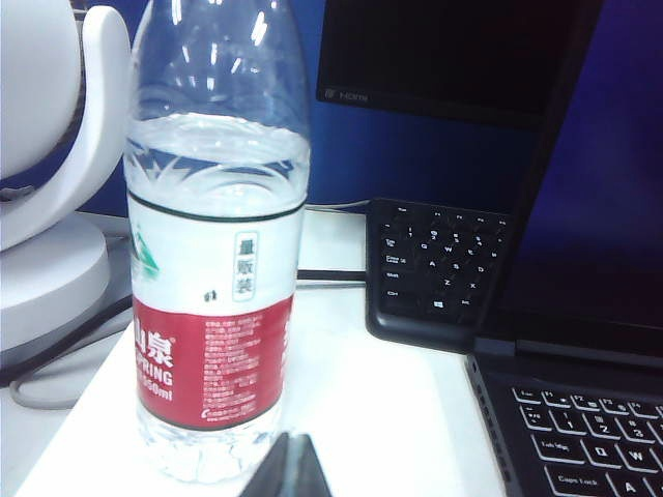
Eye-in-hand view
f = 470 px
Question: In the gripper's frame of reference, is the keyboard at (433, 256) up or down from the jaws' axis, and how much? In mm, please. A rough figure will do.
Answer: It's 102 millimetres down in the gripper's frame.

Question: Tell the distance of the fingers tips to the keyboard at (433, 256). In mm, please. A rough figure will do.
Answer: 283 millimetres away.

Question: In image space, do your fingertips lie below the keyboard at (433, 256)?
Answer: Yes.

